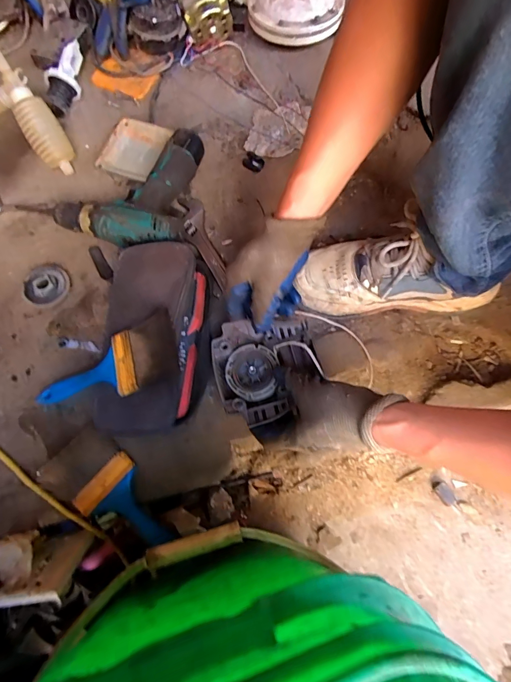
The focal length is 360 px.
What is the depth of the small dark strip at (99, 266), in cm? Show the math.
Endpoints: (90, 246), (111, 282)
Physical span ≈ 5.9 cm
Span in the image = √((111 - 90)² + (282 - 246)²) = 42 px
Depth = focal length × physical span / span in the image = 360 × 5.9 / 42 = 50.6 cm
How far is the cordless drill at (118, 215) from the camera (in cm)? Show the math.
Endpoints: (0, 211), (190, 130)
Physical span ≈ 30.7 cm
Span in the image = √((190 - 0)² + (211 - 130)²) = 207 px
Depth = focal length × physical span / span in the image = 360 × 30.7 / 207 = 53.4 cm
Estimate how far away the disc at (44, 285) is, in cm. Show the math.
Endpoints: (23, 284), (71, 284)
Physical span ≈ 6.8 cm
Span in the image = 71 - 23 = 48 px
Depth = focal length × physical span / span in the image = 360 × 6.8 / 48 = 51.0 cm
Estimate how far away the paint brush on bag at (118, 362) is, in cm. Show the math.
Endpoints: (36, 402), (170, 323)
Physical span ≈ 18.4 cm
Span in the image = √((170 - 36)² + (402 - 323)²) = 156 px
Depth = focal length × physical span / span in the image = 360 × 18.4 / 156 = 42.5 cm
